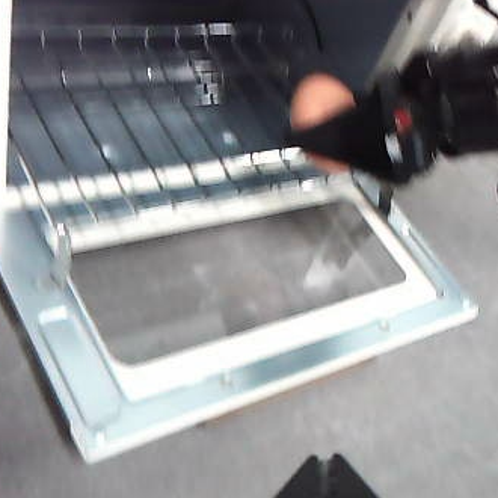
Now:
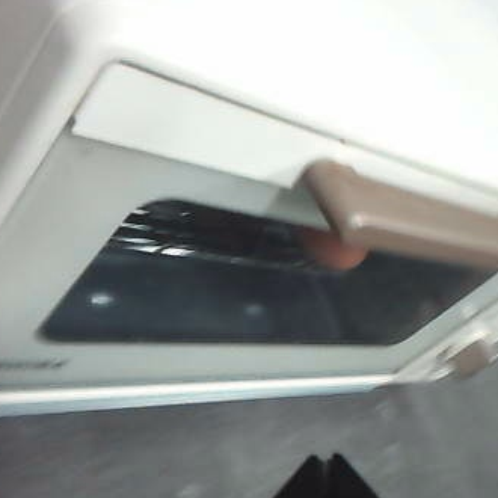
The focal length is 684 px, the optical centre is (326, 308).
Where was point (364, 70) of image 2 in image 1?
out of view
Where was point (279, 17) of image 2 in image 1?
out of view
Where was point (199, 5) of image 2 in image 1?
out of view
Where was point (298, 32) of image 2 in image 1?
out of view
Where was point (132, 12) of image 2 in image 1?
out of view
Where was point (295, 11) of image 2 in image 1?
out of view
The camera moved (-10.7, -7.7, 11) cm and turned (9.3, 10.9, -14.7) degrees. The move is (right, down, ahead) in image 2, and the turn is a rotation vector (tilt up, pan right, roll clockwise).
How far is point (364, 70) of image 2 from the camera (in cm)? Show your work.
Same point in image 1: out of view, so can't triangulate
Depth by eye: about 24.1 cm
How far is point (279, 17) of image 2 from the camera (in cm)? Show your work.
Same point in image 1: out of view, so can't triangulate
Depth by eye: about 21.5 cm
